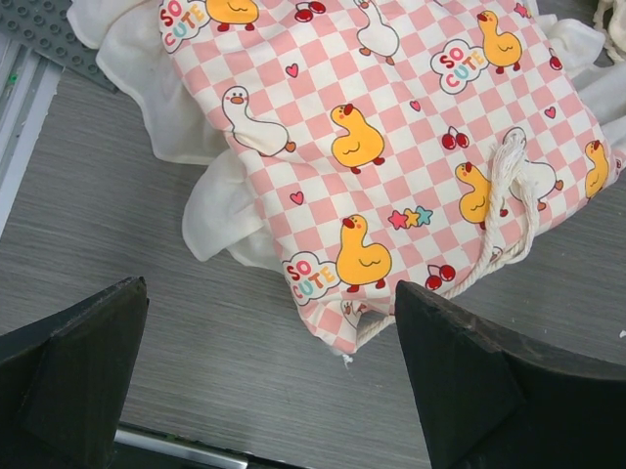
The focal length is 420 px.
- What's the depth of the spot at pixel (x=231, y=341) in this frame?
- 0.366 meters
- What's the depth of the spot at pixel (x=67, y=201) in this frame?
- 0.352 meters
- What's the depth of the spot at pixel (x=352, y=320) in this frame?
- 0.326 meters
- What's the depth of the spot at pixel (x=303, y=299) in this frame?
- 0.288 meters
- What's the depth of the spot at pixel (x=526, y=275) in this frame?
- 0.426 meters
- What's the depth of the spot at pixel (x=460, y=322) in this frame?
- 0.103 meters
